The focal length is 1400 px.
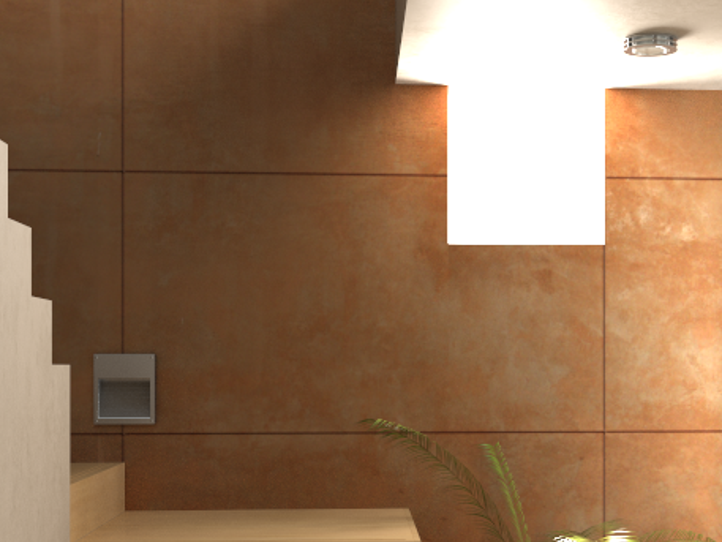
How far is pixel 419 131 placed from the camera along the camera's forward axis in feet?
17.5

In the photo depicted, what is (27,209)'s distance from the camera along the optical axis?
5.31 metres

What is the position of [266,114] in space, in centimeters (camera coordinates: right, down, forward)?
(-35, -58, 534)

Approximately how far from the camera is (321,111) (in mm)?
5344

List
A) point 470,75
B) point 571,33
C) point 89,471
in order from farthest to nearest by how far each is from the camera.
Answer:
1. point 470,75
2. point 89,471
3. point 571,33

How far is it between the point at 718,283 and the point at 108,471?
7.77 ft

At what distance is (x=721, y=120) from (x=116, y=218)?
7.61 ft

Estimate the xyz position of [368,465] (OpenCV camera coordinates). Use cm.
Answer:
(3, 73, 525)

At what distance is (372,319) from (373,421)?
381 millimetres

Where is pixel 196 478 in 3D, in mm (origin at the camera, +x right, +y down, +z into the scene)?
(-609, 772, 5249)

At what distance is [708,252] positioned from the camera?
5.31 metres

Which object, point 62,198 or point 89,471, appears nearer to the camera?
point 89,471

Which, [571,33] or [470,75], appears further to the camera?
[470,75]

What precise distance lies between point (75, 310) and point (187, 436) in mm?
621

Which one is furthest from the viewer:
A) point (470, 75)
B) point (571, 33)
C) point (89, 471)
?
point (470, 75)

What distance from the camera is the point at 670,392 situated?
5.27 m

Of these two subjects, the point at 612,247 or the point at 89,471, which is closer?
the point at 89,471

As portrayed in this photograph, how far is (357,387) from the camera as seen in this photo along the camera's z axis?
527 centimetres

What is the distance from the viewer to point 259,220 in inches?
209

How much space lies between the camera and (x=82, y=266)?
5301mm

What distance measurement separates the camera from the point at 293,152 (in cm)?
533

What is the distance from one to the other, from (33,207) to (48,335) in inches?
56.2

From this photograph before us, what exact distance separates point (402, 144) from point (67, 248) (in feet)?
4.26
